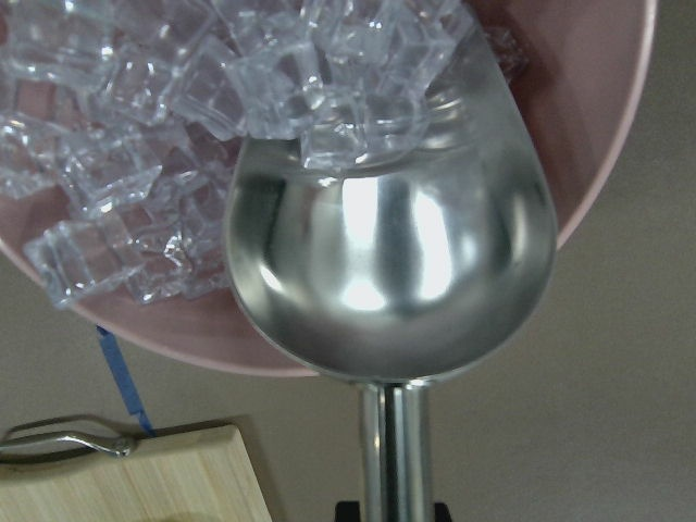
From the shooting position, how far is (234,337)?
0.607 feet

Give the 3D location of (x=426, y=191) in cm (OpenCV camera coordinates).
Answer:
(2.3, -2.0, 15.2)

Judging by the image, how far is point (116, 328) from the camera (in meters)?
0.174

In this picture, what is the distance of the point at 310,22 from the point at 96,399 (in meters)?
0.252

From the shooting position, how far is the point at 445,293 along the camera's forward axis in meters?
0.145

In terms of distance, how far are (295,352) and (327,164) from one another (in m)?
0.063

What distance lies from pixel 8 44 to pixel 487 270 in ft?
0.518

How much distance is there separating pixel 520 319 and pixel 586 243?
0.121 m

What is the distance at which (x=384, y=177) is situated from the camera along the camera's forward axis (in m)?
0.158

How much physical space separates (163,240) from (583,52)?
15.8 centimetres

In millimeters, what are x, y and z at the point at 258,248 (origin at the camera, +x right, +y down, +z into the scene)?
(-28, -3, 152)

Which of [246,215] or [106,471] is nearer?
[246,215]

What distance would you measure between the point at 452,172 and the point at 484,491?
221 millimetres

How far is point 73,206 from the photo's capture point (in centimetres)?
16.9

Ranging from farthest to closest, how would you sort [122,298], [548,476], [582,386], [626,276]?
1. [548,476]
2. [582,386]
3. [626,276]
4. [122,298]

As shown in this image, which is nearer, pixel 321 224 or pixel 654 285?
pixel 321 224

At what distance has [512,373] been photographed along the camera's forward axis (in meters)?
0.270

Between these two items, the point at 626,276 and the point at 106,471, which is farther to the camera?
the point at 106,471

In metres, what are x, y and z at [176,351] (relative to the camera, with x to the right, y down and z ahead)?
(-0.060, 0.032, 0.176)

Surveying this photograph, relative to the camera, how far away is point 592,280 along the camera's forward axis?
250 mm

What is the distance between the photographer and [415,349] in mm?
133

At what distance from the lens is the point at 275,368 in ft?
0.572

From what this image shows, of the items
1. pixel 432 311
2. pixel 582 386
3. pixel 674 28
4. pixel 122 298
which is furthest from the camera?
pixel 582 386
